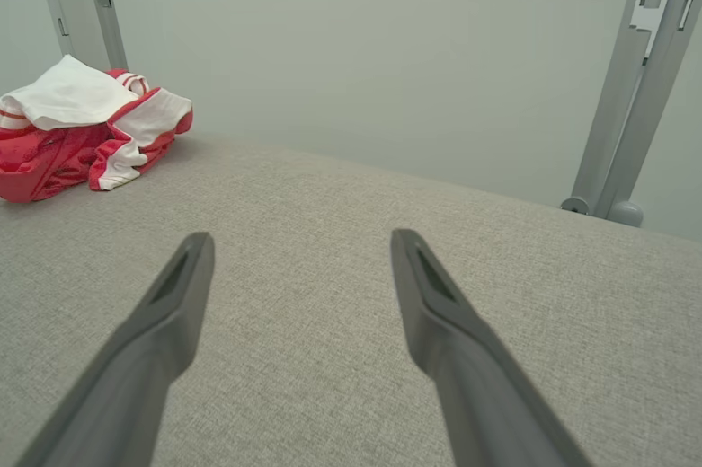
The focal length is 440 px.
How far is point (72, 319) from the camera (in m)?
0.256
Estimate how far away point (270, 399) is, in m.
0.204
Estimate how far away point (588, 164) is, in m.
0.560
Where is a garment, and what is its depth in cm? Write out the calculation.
Pixel: (82, 127)
Edge pixels: (32, 83), (100, 189)
Apparent span = √((100 - 32)² + (189 - 83)²) = 126 px
Real span ≈ 11.4 cm
Depth = focal length · real span / apparent span = 440 · 11.4 / 126 = 39.8 cm
